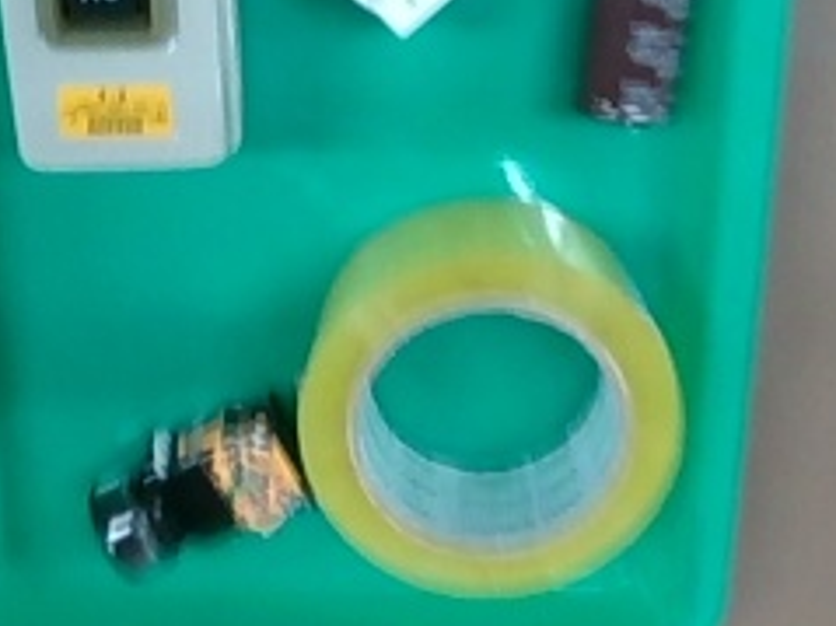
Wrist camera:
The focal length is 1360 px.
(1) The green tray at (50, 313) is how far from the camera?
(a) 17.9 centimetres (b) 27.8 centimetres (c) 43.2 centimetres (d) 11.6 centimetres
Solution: (c) 43.2 centimetres
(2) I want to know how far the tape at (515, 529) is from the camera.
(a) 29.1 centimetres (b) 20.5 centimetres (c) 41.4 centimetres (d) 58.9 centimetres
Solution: (c) 41.4 centimetres
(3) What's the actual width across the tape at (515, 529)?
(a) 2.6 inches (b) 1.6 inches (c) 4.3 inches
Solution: (c) 4.3 inches
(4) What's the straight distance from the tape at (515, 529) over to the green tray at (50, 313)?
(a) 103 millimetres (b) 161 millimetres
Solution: (b) 161 millimetres
